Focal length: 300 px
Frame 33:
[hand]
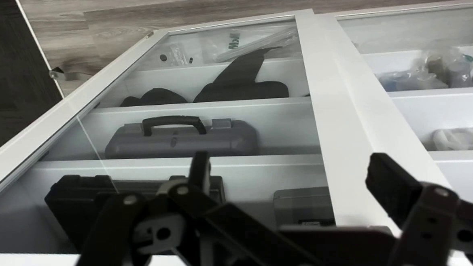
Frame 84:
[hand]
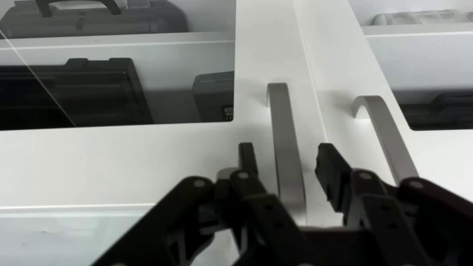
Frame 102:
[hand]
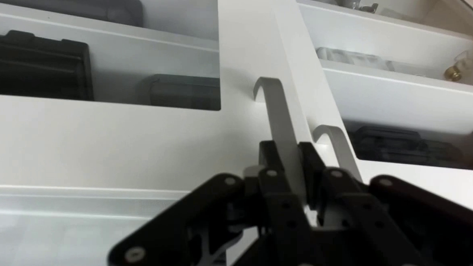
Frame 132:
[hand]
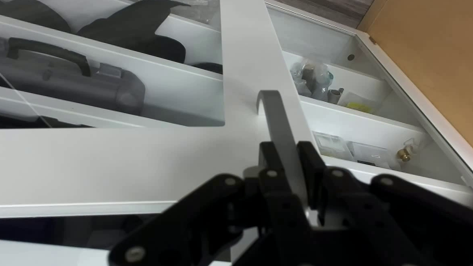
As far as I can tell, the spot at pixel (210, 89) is 0.692 meters from the camera.
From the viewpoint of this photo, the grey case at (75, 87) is 0.565 meters away.
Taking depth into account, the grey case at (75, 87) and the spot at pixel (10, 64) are 0.113 meters apart.
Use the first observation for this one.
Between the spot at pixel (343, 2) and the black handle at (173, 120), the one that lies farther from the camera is the spot at pixel (343, 2).
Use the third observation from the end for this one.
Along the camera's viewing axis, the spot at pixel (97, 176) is 0.193 meters out.
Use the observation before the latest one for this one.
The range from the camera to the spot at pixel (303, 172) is 0.156 meters.
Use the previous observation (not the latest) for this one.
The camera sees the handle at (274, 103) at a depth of 0.192 meters.
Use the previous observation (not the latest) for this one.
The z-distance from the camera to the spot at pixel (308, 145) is 0.163 meters.
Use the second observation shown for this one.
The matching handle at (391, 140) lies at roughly 0.190 meters from the camera.
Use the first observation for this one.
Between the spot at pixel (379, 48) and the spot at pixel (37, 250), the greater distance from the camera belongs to the spot at pixel (379, 48).
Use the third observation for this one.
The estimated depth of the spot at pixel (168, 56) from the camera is 0.423 meters.
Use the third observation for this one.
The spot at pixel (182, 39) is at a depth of 0.421 meters.
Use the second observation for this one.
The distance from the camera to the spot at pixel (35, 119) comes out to 0.438 meters.
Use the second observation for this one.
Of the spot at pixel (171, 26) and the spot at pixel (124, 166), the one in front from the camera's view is the spot at pixel (124, 166).
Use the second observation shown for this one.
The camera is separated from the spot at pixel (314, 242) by 0.091 meters.
